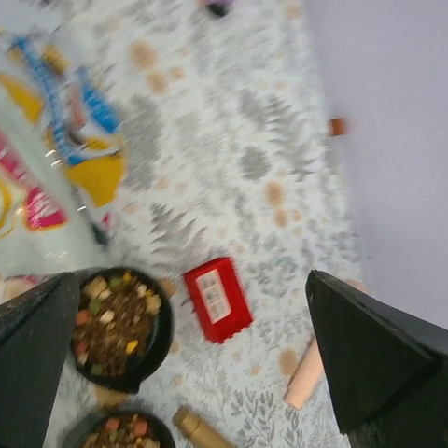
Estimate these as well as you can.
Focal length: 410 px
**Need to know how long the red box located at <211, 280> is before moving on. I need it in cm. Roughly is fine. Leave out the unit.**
11

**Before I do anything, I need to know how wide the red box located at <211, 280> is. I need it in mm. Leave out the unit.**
73

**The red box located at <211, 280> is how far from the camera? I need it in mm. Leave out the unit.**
547

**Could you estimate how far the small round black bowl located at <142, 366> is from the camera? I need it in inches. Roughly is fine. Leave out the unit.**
18

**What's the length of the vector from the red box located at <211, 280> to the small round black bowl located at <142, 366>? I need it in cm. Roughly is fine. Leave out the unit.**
15

